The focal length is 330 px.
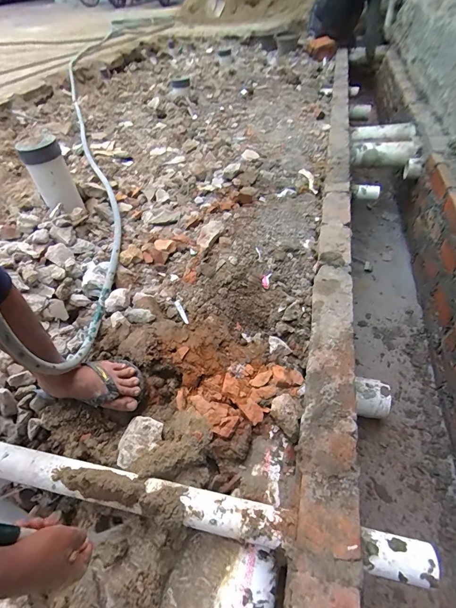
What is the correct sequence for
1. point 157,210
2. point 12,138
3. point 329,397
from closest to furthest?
point 329,397, point 157,210, point 12,138

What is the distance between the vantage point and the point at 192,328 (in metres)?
0.85

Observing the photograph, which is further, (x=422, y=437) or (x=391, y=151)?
(x=391, y=151)

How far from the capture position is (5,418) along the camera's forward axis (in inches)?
29.46

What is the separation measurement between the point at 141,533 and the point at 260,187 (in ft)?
3.84

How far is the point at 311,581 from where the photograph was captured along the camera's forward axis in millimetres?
459

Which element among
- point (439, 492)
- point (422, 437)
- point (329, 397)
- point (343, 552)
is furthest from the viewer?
point (422, 437)

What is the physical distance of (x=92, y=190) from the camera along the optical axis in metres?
1.22

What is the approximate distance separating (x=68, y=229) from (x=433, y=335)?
1297 millimetres

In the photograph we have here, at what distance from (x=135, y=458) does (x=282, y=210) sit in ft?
3.02

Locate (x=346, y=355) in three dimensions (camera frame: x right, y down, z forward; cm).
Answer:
(25.7, 11.1, 71.0)

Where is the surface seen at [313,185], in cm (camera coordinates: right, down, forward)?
(34.7, -48.1, 132.6)

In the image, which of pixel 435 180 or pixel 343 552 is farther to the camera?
pixel 435 180

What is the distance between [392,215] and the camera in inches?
69.29

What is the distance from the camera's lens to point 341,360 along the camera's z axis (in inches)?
27.57

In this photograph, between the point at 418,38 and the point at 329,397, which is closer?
the point at 329,397

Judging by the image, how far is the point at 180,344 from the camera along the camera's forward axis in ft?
2.56

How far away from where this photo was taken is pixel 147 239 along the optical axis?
109.8cm

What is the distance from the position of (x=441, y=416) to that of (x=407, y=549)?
0.65m

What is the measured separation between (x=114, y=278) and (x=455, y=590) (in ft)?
3.77

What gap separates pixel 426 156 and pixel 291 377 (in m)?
1.20

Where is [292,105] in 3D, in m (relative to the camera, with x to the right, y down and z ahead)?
(0.385, -1.176, 1.944)

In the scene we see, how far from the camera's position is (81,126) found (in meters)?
1.78
